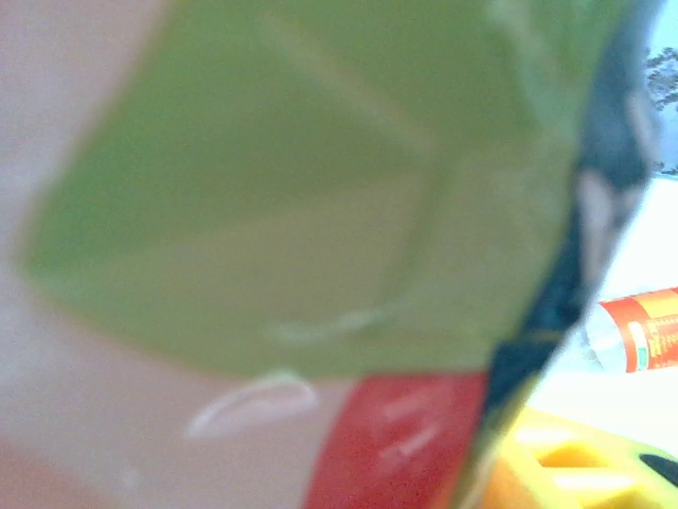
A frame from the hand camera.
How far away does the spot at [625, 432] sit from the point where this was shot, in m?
0.299 m, roughly.
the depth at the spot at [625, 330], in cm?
About 29.1 cm from the camera.
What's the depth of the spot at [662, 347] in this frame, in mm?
It's about 285 mm away.
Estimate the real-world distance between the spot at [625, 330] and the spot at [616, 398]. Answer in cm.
About 6.2 cm apart.
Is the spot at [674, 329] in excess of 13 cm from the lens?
yes
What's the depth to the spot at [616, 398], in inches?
The spot at [616, 398] sits about 12.4 in away.
